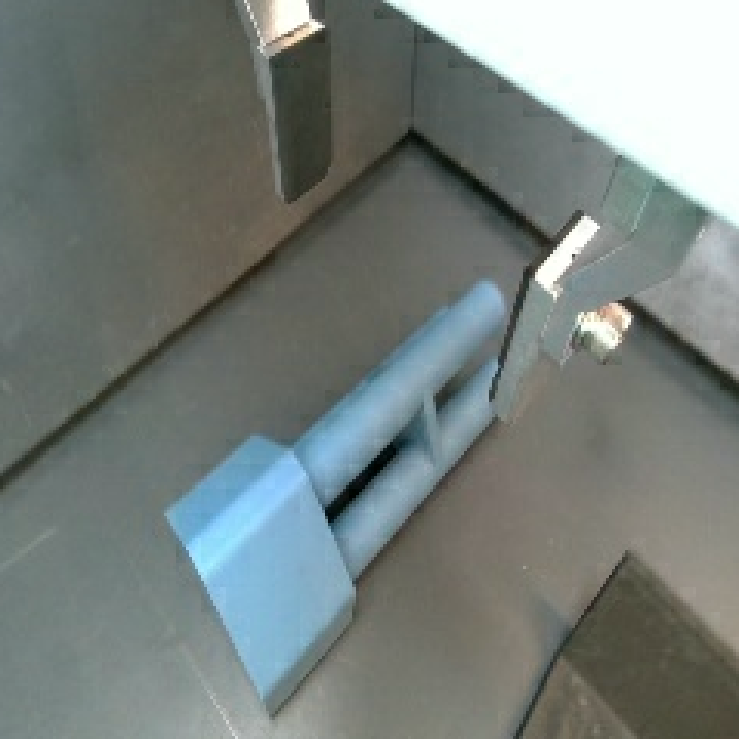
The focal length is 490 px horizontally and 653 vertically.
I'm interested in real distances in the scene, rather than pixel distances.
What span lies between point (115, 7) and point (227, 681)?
227 millimetres

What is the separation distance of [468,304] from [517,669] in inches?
4.49

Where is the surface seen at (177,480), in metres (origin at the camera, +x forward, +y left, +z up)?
(0.220, 0.088, -0.038)

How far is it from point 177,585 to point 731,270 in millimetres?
289

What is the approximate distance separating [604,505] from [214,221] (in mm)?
220

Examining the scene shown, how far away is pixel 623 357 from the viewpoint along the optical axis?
0.862ft

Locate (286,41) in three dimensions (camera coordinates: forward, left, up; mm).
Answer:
(147, 26, 75)

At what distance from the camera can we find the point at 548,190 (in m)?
0.286

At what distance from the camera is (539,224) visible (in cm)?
28.9

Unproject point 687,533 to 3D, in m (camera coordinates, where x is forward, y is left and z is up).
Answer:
(0.221, -0.146, -0.056)

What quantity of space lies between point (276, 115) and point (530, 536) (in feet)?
0.549

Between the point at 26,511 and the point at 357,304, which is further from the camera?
the point at 357,304

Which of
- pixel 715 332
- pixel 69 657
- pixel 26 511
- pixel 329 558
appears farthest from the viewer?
pixel 715 332

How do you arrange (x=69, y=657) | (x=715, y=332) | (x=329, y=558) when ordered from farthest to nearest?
(x=715, y=332), (x=69, y=657), (x=329, y=558)

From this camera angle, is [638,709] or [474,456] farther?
[474,456]

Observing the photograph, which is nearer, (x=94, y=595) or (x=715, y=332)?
(x=94, y=595)

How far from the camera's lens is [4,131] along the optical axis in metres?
0.200

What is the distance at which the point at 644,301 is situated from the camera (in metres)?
0.265

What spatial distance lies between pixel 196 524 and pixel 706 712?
0.180 meters

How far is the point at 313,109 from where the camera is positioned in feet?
0.524

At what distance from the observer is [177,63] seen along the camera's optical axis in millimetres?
236

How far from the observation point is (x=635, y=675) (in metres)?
0.177

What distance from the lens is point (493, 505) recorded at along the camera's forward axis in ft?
0.729
